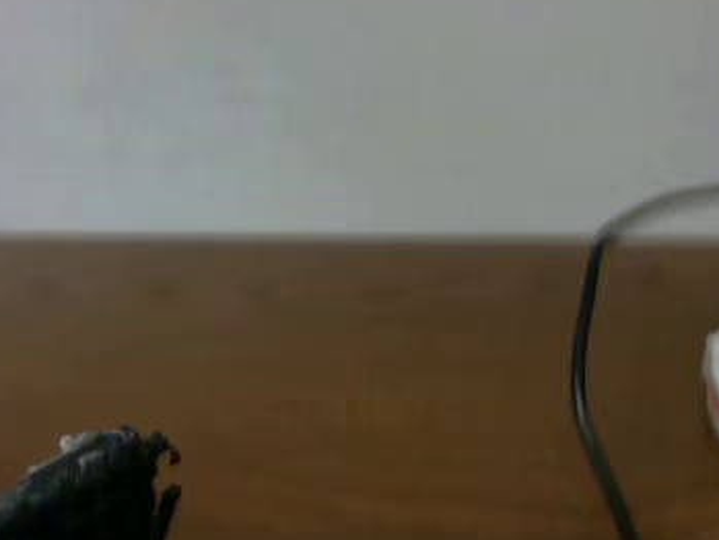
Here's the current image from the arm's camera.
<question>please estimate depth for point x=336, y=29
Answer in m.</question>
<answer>about 0.584 metres</answer>
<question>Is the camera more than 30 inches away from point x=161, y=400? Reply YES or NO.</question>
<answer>NO</answer>
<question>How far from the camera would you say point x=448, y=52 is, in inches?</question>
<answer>about 22.4 inches</answer>
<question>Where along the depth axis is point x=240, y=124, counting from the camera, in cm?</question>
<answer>about 64.7 centimetres</answer>
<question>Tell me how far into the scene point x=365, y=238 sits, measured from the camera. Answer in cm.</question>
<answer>about 66.1 centimetres</answer>
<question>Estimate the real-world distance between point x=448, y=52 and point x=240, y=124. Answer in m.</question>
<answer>about 0.208 metres</answer>
